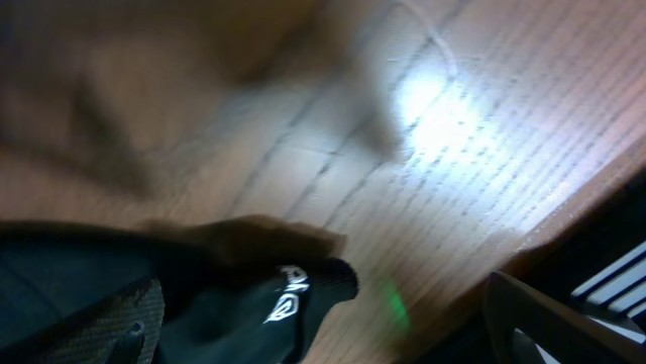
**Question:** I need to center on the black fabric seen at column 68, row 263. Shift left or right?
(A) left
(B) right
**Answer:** (A) left

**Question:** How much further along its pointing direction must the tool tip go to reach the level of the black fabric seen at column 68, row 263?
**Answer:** 2.3 centimeters

